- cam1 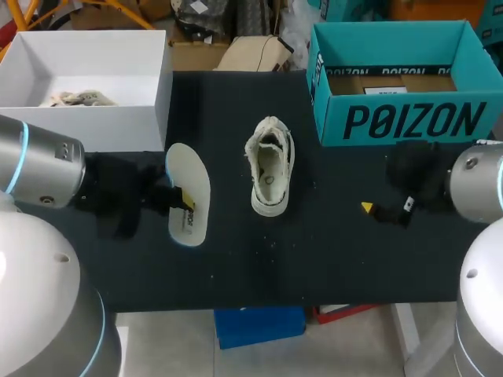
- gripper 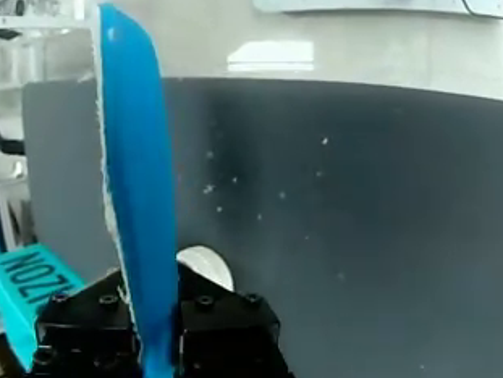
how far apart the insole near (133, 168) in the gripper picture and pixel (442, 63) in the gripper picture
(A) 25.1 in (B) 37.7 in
B
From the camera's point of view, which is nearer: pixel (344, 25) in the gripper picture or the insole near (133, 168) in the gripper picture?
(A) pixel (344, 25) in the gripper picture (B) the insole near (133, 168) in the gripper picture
B
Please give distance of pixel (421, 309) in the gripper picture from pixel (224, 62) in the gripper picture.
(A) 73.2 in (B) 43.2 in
B
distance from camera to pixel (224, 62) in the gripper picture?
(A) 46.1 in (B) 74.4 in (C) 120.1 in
A
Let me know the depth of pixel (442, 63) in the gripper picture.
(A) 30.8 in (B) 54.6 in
A
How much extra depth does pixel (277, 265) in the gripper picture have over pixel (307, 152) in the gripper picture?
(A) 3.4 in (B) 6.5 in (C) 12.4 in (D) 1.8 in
D
